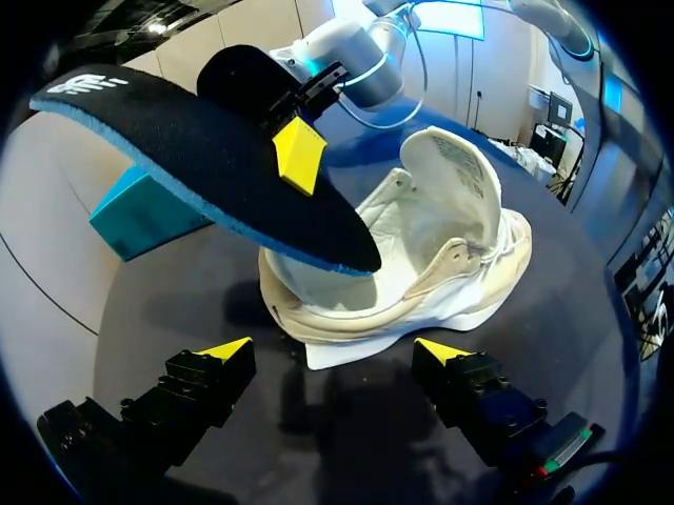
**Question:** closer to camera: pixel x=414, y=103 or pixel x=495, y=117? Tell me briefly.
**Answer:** Pixel x=414, y=103, I think.

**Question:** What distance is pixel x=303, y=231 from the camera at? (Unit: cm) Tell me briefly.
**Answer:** 9.0 cm.

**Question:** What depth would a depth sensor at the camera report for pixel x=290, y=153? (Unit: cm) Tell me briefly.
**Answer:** 9.7 cm or so.

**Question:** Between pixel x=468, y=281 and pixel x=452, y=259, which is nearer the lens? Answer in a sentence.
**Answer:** It's pixel x=452, y=259.

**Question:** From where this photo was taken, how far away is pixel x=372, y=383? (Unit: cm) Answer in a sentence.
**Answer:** That's 17.2 cm.

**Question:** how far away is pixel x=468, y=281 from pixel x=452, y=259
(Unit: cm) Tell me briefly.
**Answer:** Roughly 5.7 cm.

